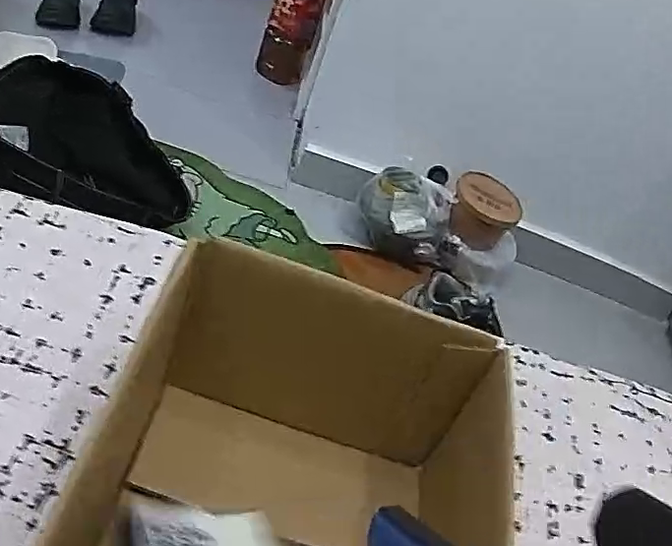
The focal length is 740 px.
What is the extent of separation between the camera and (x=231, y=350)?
353mm

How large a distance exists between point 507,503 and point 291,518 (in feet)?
0.376

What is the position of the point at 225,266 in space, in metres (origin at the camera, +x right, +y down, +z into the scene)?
(-0.050, -0.003, 0.329)

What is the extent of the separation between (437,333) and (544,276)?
126.8 cm

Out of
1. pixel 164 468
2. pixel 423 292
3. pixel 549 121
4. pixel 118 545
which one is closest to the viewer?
pixel 118 545

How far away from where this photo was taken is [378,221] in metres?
1.308

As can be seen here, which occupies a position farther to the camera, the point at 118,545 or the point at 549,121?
the point at 549,121

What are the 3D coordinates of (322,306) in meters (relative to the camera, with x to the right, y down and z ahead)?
(-0.006, 0.015, 0.337)

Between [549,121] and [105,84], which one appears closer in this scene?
[105,84]

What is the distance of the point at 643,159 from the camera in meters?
1.391

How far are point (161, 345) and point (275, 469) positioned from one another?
91mm

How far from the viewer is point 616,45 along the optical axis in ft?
4.137

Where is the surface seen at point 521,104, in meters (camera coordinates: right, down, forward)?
(0.366, -0.322, 1.359)

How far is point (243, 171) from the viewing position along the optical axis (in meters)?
1.433

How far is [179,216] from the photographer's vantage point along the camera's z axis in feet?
3.718

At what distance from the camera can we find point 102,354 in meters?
0.376

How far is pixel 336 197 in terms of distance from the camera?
1.461 meters

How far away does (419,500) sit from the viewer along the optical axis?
0.361 metres

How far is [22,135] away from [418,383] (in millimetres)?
763

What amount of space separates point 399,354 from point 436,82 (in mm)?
1097

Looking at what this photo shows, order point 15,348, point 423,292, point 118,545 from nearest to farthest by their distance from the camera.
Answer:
point 118,545, point 15,348, point 423,292

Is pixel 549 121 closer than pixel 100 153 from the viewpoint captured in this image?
No

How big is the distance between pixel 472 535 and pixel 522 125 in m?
1.211
